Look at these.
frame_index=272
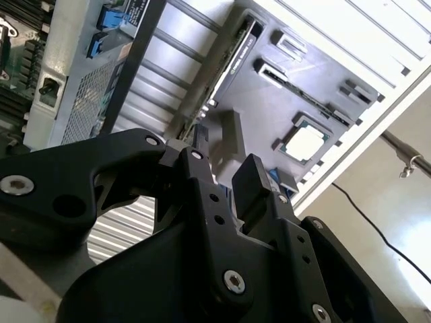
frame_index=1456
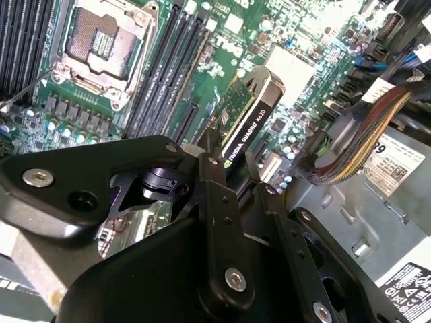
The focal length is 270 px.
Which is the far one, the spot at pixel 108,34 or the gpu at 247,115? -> The spot at pixel 108,34
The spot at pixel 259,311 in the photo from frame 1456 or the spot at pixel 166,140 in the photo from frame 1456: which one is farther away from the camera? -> The spot at pixel 166,140 in the photo from frame 1456
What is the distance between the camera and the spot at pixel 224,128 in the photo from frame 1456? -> 5.7 inches
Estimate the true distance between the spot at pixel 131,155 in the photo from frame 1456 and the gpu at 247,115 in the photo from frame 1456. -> 2.5 inches
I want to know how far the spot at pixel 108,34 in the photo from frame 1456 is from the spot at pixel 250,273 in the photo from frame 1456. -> 9.2 inches
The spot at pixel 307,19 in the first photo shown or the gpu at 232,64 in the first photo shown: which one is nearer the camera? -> The gpu at 232,64 in the first photo shown
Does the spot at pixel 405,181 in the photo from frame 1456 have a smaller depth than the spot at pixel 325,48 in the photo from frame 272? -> Yes
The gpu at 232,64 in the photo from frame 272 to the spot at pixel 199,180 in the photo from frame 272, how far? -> 7.6 inches
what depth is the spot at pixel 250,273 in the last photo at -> 2.7 inches
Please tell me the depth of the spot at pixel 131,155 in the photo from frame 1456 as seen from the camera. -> 3.6 inches
